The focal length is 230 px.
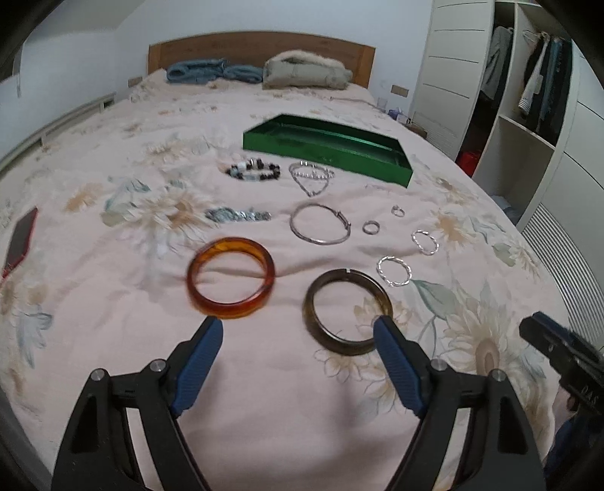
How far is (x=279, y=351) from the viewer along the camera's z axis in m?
0.15

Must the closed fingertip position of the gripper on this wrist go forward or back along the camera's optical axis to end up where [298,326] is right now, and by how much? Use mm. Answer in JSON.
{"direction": "forward", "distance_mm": 38}

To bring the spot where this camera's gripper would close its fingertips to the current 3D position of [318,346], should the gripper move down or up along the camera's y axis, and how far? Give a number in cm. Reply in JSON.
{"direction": "down", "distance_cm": 3.2}

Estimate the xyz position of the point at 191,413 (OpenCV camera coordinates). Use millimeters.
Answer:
(-69, 101, 111)

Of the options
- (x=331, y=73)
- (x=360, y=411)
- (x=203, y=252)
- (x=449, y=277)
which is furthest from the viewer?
(x=331, y=73)

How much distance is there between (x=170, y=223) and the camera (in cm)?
21.9

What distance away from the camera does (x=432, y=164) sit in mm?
478

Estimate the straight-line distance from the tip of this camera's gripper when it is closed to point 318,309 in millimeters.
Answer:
54

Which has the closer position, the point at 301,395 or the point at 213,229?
the point at 301,395

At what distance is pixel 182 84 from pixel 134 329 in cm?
165.2

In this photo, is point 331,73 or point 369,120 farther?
point 331,73

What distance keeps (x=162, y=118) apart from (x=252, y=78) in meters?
0.94

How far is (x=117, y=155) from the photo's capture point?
34.4 cm

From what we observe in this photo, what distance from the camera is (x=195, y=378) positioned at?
0.250 ft

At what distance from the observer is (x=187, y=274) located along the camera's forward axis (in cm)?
17.9

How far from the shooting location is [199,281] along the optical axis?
0.18 m

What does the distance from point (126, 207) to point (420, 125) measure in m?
2.12

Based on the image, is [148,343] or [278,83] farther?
[278,83]

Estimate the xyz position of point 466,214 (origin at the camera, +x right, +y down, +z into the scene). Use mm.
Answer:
(293, -69, 323)

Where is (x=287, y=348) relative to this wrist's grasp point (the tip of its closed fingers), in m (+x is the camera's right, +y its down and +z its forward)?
(-0.008, 0.032, 0.024)

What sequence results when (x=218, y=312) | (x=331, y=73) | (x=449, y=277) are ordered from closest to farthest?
(x=218, y=312), (x=449, y=277), (x=331, y=73)

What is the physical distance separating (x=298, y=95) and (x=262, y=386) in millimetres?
1308

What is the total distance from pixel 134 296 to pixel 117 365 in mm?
63

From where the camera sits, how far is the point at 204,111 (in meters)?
0.61

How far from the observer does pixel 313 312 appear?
0.570 ft

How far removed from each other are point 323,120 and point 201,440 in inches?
24.08

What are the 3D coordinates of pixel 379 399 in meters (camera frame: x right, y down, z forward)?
(0.057, 0.102, 0.133)
